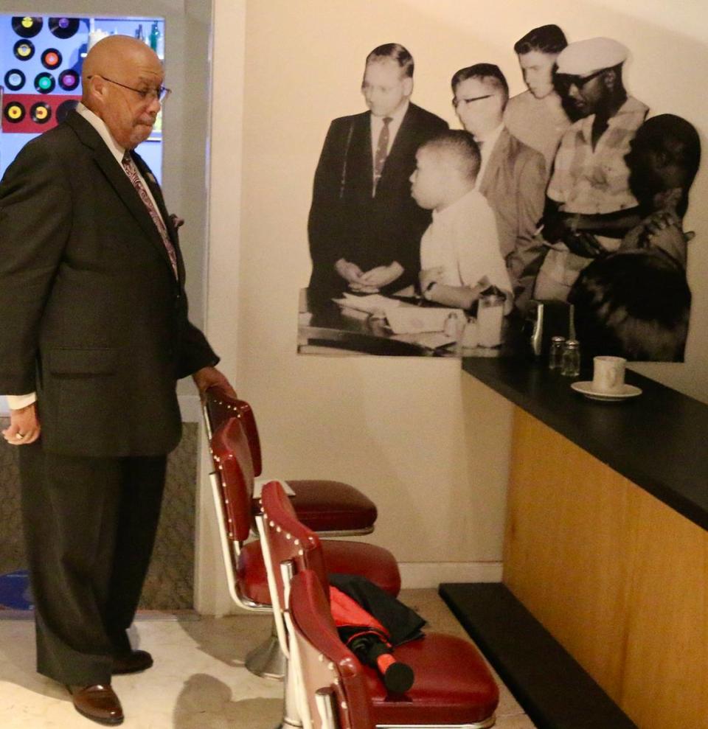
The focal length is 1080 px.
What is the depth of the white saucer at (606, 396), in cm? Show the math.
Edge pixels: (570, 388), (641, 394)
True size ~ 18.8 cm
Size in the image = sqrt((641 - 570)**2 + (394 - 388)**2) = 71 px
Depth = focal length * true size / size in the image = 1080 * 18.8 / 71 = 286.0 cm
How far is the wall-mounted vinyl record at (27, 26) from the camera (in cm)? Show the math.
Edge pixels: (11, 27), (42, 27)
True size ~ 16.7 cm
Size in the image = 42 - 11 = 31 px
Depth = focal length * true size / size in the image = 1080 * 16.7 / 31 = 581.8 cm
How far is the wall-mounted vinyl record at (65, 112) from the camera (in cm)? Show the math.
Edge pixels: (56, 122), (78, 100)
True size ~ 16.3 cm
Size in the image = sqrt((78 - 56)**2 + (122 - 100)**2) = 31 px
Depth = focal length * true size / size in the image = 1080 * 16.3 / 31 = 567.9 cm
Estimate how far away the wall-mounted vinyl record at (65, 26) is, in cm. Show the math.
Edge pixels: (48, 26), (79, 26)
True size ~ 16.7 cm
Size in the image = 79 - 48 = 31 px
Depth = focal length * true size / size in the image = 1080 * 16.7 / 31 = 581.8 cm
